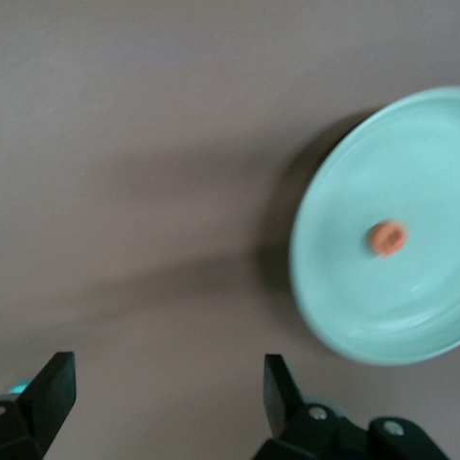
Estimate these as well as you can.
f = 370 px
How wide is the orange letter from the gripper's point of view?

1.2 inches

How far does the camera sit from the green plate?

11.6 inches

What's the distance from my viewpoint to the orange letter?

10.6 inches

